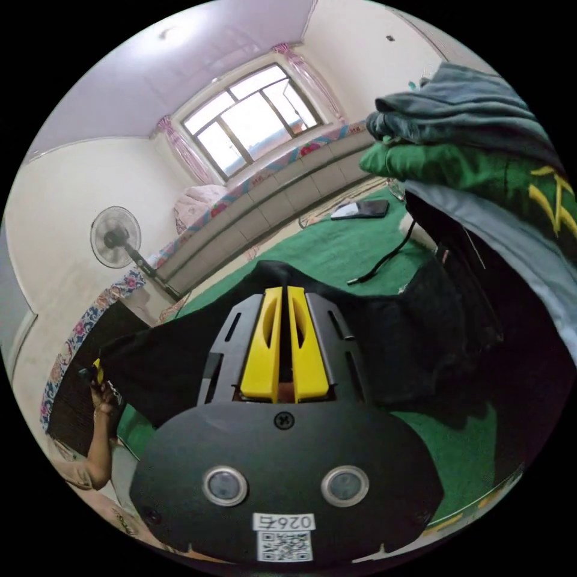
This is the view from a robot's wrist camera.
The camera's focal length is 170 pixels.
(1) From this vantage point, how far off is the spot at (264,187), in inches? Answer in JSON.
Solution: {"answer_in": 42.7}
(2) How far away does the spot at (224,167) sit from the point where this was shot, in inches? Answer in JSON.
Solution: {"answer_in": 105.8}
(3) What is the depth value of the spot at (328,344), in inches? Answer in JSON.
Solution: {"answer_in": 3.0}
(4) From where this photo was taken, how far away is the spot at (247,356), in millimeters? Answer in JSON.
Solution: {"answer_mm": 73}
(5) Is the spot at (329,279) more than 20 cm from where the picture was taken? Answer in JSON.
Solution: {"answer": true}
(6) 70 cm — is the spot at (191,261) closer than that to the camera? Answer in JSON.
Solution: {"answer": false}
